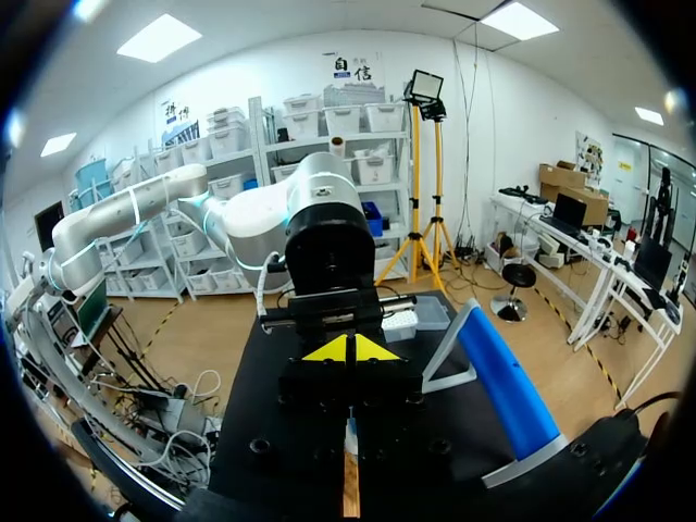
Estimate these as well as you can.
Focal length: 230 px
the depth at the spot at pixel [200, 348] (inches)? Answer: Approximately 59.3 in.
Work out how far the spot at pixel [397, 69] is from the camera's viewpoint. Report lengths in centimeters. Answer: The depth is 171.8 cm.
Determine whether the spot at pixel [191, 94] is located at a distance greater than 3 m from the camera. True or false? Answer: false
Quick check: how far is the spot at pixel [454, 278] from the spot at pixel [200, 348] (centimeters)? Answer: It's about 247.5 cm.
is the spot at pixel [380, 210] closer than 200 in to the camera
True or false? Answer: true
